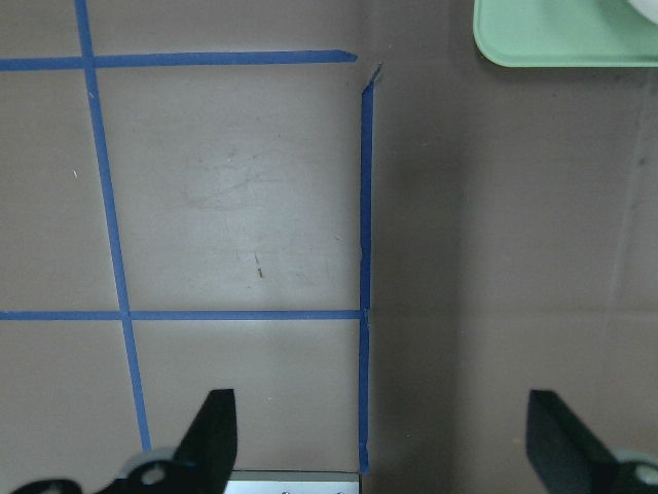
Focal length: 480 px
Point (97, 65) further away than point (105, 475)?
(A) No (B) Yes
(A)
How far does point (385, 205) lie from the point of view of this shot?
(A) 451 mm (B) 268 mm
(A)
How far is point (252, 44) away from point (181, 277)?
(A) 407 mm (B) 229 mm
(B)
